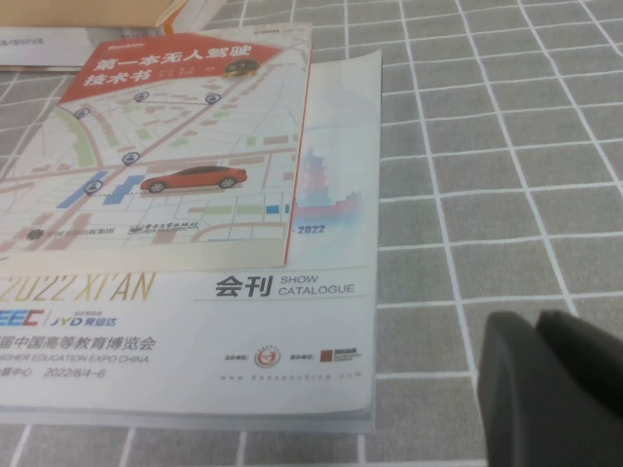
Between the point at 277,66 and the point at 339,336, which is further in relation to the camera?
the point at 277,66

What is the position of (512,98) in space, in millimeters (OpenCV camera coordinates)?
(130, -88, 369)

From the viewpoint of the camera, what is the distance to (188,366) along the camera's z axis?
0.257 meters

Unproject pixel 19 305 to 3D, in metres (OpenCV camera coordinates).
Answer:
(-0.144, 0.033, 0.302)

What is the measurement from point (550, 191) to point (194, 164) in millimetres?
201

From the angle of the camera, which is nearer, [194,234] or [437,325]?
[437,325]

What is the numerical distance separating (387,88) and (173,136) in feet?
0.488

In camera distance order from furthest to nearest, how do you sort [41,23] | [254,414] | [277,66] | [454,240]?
[41,23] → [277,66] → [454,240] → [254,414]

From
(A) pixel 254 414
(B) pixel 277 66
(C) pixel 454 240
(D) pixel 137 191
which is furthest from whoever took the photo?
(B) pixel 277 66

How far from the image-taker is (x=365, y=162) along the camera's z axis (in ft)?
1.123

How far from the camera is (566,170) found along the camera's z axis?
1.025ft

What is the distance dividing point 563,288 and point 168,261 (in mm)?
188

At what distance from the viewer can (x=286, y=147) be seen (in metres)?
0.357

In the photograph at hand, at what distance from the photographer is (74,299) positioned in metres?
0.298

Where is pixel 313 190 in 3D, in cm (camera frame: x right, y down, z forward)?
(0.6, -2.8, 32.8)

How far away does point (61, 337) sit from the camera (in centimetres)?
28.3

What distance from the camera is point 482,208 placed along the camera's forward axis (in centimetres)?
30.3

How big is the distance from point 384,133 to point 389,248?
0.102 m

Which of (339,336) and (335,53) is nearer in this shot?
(339,336)

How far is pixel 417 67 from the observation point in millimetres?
418

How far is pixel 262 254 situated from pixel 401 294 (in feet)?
0.236

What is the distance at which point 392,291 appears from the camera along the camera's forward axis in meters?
0.273

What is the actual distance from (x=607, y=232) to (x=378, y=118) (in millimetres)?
155
